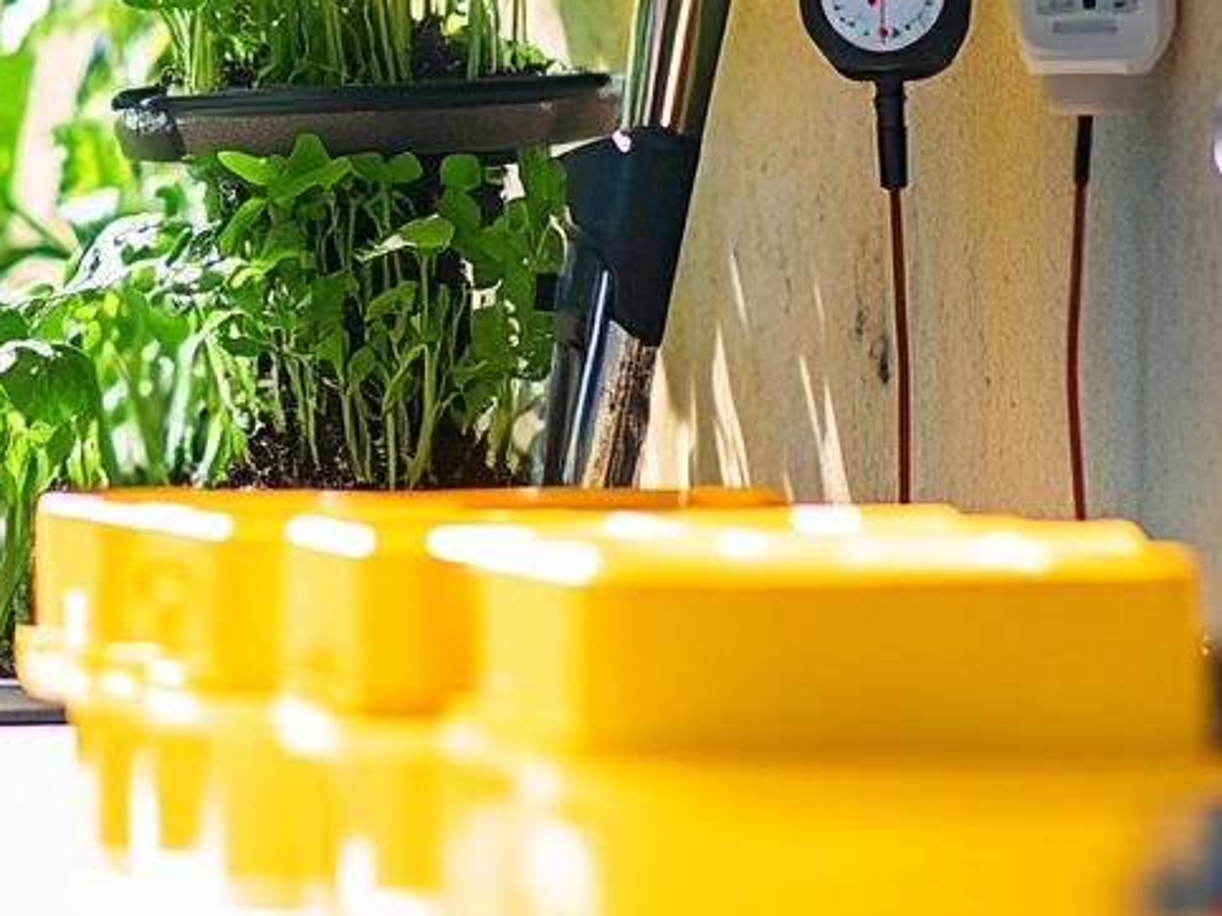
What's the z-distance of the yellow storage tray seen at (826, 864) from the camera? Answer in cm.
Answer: It's roughly 135.0 cm from the lens.
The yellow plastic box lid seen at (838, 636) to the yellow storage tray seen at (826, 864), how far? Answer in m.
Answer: Roughly 0.058 m in a straight line.
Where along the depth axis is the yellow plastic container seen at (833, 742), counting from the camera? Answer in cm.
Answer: Roughly 137.1 cm from the viewpoint.
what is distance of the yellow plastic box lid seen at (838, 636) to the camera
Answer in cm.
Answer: 137.0 cm, roughly.
